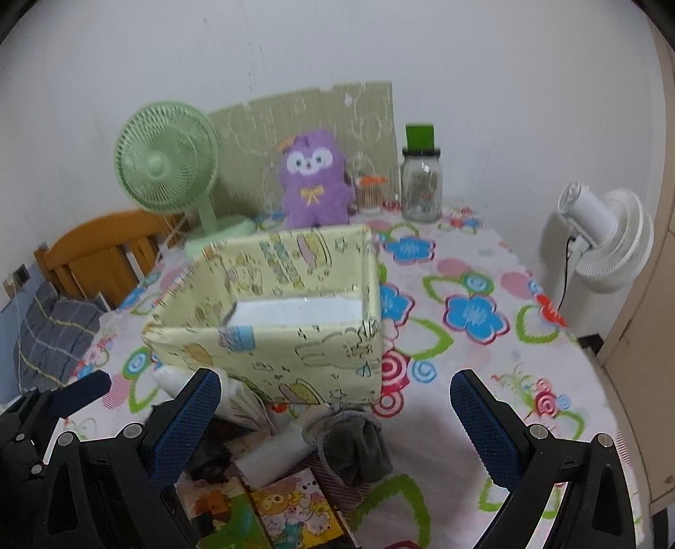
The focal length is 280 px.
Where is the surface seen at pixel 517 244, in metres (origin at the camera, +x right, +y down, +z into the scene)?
(0.517, -0.093, 0.676)

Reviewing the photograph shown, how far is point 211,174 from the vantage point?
432mm

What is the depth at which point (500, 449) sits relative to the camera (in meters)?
0.06

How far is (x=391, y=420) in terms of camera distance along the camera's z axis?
207 mm

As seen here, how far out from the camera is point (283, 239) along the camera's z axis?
12.00 inches

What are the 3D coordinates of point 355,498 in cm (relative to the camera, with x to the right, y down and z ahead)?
(1.4, 16.2, 15.4)

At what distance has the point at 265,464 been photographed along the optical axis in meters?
0.16

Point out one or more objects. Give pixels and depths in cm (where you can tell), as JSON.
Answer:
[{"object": "grey drawstring pouch", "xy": [360, 444], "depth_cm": 14.8}, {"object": "pale yellow cartoon-print box", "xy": [288, 317], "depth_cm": 31.8}, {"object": "white fan", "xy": [603, 236]}, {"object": "purple plush toy", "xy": [315, 182], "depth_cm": 50.6}, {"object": "small white roll", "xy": [274, 455], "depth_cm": 16.9}]

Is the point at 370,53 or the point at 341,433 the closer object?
the point at 341,433

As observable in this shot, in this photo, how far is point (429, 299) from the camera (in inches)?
12.94

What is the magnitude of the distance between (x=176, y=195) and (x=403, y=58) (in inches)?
21.11

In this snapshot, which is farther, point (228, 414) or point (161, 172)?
point (161, 172)

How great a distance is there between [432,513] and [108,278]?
3.642 ft

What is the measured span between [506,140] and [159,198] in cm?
76.0

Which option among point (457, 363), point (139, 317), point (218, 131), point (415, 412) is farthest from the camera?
point (218, 131)

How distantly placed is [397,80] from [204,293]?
1.831 feet

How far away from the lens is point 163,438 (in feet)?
0.19

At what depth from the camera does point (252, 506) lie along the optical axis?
135 mm
